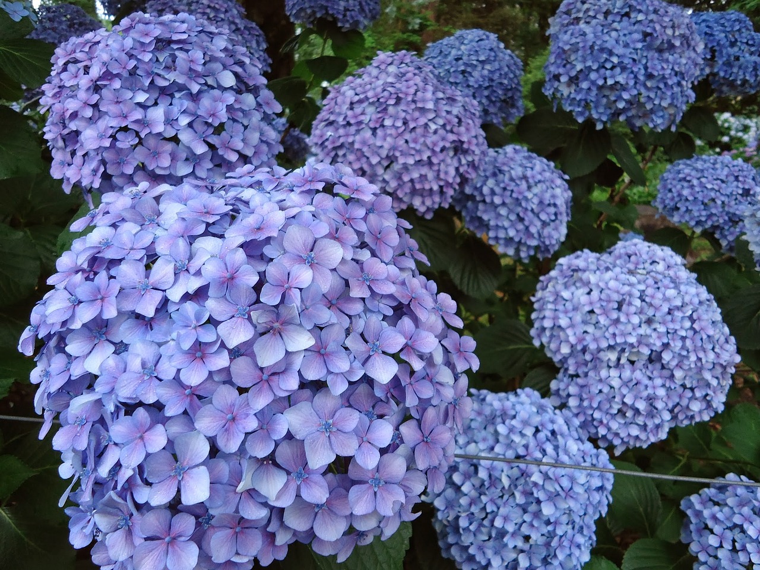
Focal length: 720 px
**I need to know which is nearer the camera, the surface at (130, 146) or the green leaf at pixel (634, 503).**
the surface at (130, 146)

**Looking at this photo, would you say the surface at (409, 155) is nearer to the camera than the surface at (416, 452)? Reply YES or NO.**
NO

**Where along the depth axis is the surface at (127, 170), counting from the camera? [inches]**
24.5 inches

